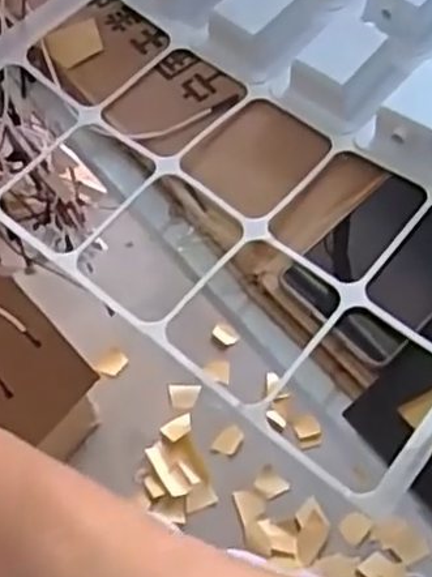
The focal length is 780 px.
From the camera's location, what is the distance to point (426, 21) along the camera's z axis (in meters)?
0.48

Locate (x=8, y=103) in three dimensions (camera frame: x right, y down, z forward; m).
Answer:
(-0.145, -0.131, 0.553)

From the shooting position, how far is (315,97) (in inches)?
18.53

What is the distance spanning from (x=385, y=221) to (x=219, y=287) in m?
0.10

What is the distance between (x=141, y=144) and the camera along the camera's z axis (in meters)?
0.48

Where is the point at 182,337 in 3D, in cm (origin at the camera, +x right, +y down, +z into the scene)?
(-4.4, 6.3, 109.2)

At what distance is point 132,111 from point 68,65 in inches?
2.36

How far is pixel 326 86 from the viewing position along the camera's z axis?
46.2 centimetres

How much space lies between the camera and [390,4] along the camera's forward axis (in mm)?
480

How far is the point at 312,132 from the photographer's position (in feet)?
1.56

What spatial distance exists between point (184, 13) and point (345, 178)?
0.16 meters

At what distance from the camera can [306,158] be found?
46.4cm

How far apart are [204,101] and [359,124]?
100 millimetres

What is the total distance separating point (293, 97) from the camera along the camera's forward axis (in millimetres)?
480

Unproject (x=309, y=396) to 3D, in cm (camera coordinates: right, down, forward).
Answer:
(5.0, 5.6, 42.1)

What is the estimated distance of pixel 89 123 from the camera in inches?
19.07
